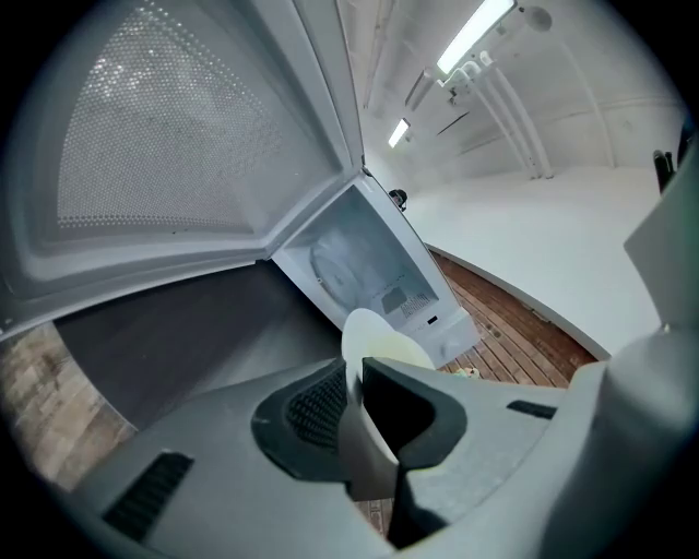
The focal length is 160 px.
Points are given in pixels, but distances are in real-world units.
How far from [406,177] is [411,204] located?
1.281m

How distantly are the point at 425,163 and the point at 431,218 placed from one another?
218.4 centimetres

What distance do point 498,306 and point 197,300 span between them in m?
1.252

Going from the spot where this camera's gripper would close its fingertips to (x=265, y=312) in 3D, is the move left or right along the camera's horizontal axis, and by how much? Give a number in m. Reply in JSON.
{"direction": "left", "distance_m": 0.135}

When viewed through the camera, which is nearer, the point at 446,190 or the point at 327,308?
the point at 327,308

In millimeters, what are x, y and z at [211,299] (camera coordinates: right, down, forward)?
(-165, 27, 161)

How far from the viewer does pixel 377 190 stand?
25.9cm

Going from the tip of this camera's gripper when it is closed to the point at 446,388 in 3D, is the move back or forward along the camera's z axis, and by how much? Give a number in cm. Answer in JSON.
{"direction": "back", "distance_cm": 5.0}

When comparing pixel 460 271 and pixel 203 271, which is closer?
pixel 203 271

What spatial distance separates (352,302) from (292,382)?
14.40 inches

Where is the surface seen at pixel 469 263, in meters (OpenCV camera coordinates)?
(0.882, -0.102, 1.073)

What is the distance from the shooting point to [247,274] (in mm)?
240

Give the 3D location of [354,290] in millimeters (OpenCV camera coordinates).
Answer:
(12, 42, 502)

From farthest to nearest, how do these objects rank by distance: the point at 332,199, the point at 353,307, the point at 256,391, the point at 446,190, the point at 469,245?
1. the point at 446,190
2. the point at 469,245
3. the point at 353,307
4. the point at 332,199
5. the point at 256,391

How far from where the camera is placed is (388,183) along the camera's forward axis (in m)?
4.278

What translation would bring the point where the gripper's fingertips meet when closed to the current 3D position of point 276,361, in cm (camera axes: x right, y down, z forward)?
(-10.3, 5.7, 8.0)

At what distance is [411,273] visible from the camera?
1.691 ft

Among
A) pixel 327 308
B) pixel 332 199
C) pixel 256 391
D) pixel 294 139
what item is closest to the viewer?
pixel 256 391

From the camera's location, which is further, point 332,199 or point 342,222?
point 342,222

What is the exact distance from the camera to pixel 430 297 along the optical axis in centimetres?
34.3

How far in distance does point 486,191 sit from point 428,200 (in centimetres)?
145.9

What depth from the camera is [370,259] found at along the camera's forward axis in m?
0.565

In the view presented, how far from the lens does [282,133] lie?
0.105 m

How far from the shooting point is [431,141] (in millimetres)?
2470

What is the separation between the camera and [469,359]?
2.346 feet

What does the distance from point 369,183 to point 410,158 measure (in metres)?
4.665

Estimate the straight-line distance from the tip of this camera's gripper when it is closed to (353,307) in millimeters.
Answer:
311
